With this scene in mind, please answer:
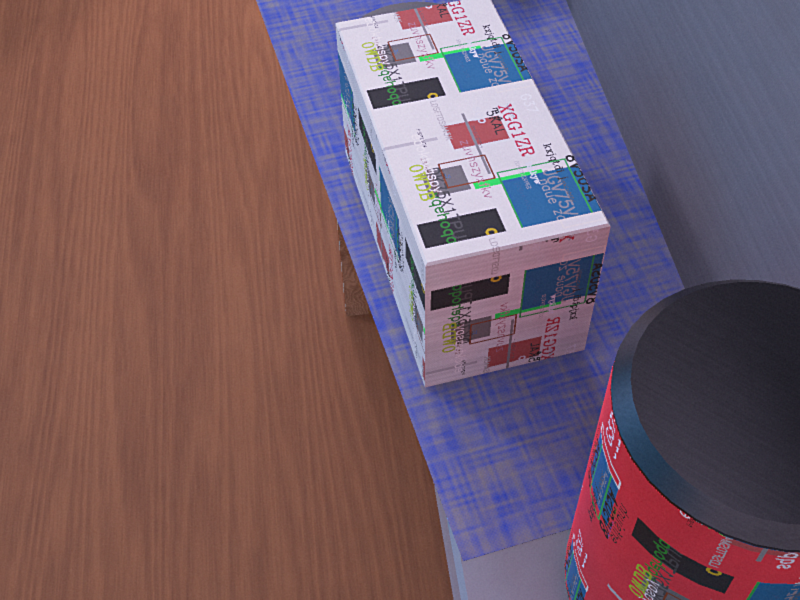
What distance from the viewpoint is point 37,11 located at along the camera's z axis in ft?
5.571

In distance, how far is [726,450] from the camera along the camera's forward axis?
9.15 inches

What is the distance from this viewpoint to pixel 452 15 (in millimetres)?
395

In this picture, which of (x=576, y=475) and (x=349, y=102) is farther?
(x=349, y=102)

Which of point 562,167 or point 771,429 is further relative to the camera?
point 562,167

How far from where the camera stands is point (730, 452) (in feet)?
0.761

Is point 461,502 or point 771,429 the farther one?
point 461,502

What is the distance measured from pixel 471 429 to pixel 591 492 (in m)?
0.093

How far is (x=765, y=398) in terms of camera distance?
0.789ft

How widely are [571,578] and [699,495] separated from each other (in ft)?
0.320

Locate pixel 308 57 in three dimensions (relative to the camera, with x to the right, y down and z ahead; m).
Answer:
(-0.043, -0.113, 0.488)

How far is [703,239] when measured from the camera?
0.375 metres

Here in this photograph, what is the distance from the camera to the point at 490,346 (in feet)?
1.196

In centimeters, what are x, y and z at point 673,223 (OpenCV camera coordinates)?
(10.5, -2.9, 40.3)

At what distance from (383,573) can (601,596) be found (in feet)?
2.750

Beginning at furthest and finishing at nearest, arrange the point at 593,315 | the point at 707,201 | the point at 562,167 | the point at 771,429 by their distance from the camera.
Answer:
the point at 593,315
the point at 707,201
the point at 562,167
the point at 771,429

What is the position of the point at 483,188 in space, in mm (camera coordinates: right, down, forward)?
(27, -36, 339)

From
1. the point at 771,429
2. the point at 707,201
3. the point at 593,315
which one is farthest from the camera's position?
the point at 593,315

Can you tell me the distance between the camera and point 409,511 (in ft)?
3.746

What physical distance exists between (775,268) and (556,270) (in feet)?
0.220

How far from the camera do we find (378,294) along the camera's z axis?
0.401 meters

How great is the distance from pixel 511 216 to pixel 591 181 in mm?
116

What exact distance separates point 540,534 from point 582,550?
0.151ft
